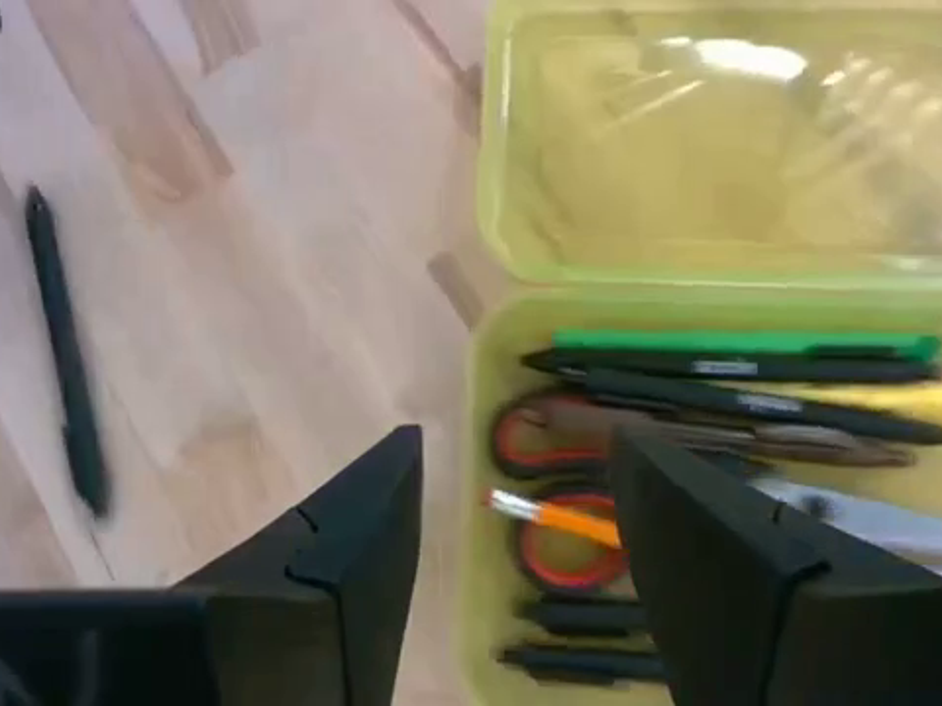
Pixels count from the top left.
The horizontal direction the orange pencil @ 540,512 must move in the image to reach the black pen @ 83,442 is left.
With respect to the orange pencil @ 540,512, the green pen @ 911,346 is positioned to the right in the frame.
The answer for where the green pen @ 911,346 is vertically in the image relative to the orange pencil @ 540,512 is up.
